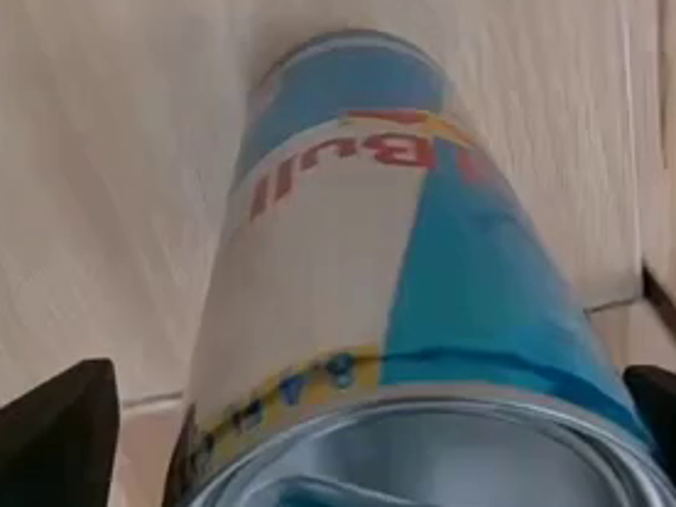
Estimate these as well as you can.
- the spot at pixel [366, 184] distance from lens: 109 millimetres
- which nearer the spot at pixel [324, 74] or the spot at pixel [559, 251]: the spot at pixel [324, 74]
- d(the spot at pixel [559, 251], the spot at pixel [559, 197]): 16 millimetres
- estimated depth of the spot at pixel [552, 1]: 182 millimetres
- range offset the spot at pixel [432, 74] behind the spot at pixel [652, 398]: 76 millimetres
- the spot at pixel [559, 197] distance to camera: 205 millimetres
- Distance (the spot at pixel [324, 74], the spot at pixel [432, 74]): 28 millimetres
